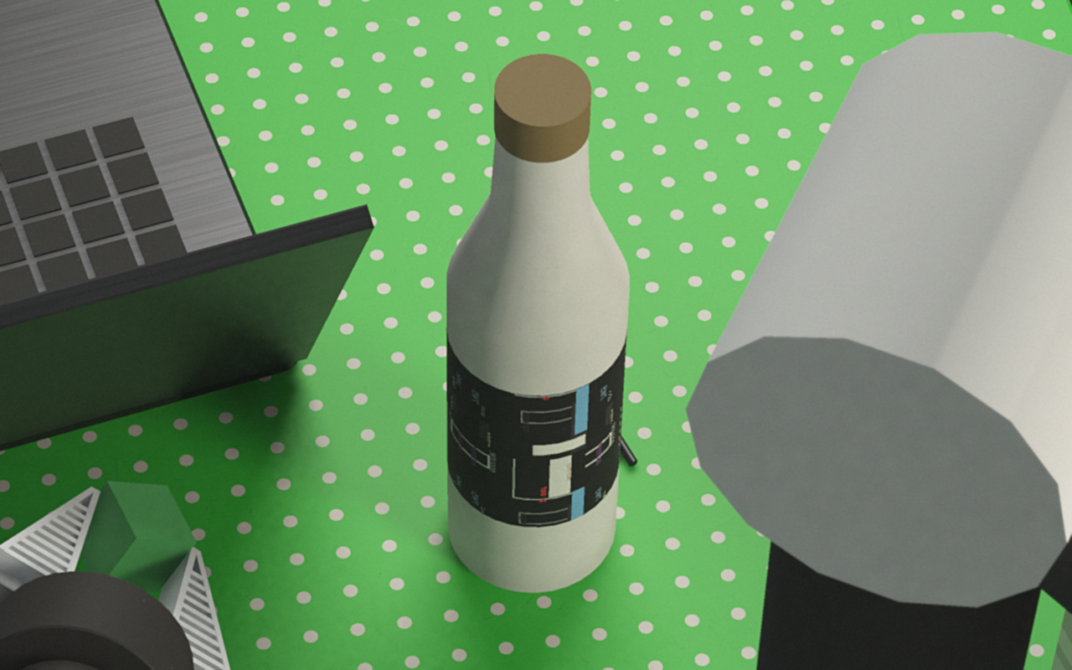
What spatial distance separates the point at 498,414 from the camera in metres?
1.202

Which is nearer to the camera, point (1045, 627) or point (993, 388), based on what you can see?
point (993, 388)

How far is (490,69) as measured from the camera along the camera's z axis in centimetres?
143.2

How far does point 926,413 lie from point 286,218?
0.811m

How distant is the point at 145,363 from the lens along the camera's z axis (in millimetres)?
1246

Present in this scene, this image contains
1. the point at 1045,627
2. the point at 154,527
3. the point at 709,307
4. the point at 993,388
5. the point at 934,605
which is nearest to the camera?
the point at 993,388

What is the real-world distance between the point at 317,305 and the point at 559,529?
0.373ft

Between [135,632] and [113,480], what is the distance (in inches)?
8.72

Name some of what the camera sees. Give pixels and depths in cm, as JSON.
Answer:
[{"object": "cube", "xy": [136, 534], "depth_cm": 116.3}]

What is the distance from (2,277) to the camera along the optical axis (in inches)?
53.04

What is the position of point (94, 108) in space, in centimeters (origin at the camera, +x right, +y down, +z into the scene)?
(-17.0, -8.7, 140.0)

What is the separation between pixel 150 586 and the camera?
1186mm

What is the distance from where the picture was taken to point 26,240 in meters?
1.360

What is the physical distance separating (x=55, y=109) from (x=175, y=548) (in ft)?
0.923

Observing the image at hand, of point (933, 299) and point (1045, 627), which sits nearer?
point (933, 299)

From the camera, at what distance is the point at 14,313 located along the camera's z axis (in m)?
1.120

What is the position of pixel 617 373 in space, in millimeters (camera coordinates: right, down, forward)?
(27, 13, 1208)

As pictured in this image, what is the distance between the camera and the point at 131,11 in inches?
56.38
